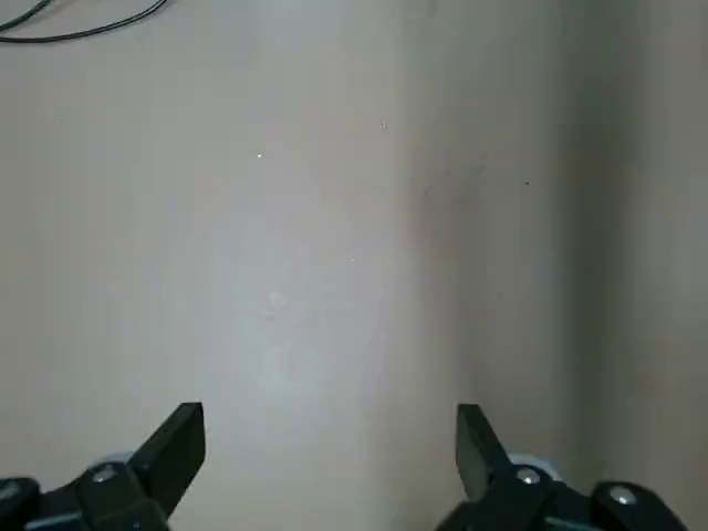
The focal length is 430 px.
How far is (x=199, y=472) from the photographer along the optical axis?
59.6 cm

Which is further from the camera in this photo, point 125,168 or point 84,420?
point 84,420

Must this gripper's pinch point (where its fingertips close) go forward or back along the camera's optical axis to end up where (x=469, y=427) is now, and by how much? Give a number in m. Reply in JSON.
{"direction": "back", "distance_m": 0.035}

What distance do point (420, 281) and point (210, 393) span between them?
32.0 centimetres

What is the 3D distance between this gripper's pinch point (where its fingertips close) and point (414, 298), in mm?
405

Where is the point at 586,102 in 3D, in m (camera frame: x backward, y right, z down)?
(-0.514, 0.279, -0.205)

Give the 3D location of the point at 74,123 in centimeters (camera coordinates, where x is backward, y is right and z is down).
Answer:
(-53.8, -35.6, -18.8)

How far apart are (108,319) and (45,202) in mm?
170

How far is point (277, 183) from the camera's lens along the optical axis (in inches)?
21.26

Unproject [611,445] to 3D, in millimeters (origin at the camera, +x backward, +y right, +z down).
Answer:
(-567, 340, 231)

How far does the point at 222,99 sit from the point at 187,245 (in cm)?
18.9

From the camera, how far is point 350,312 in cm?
55.8

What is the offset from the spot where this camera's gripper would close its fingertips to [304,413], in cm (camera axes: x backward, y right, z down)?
(-42.3, -6.1, 14.0)

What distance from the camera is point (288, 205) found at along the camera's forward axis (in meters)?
0.543

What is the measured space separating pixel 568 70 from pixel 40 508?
0.604m

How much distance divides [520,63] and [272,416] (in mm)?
548

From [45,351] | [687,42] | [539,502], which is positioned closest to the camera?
[539,502]

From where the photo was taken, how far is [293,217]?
545 mm

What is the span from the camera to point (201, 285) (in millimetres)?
561

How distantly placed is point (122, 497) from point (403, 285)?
47.7cm

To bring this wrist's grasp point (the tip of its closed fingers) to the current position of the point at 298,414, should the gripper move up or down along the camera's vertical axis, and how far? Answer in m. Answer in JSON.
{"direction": "down", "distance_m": 0.142}

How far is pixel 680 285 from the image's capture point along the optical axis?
536 mm

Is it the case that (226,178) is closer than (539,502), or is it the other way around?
(539,502)

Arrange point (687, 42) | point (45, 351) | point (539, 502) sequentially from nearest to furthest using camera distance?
point (539, 502) → point (687, 42) → point (45, 351)

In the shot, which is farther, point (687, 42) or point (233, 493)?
point (233, 493)

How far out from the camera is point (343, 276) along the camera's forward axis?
1.812 feet

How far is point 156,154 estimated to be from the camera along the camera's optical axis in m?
0.540
